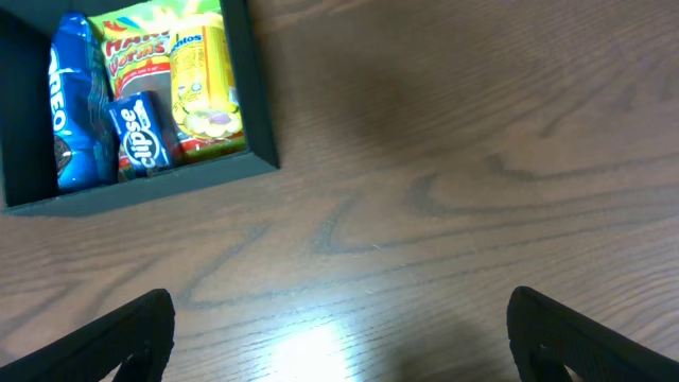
Question: How much farther forward along the approach axis is the blue snack bar at pixel 79,90 than the fingertips, in m?
Answer: 0.245

Question: How do I reposition the tool tip sideways and up or down so it's aimed at the blue snack bar at pixel 79,90, in m?
Answer: left 0.235, then up 0.024

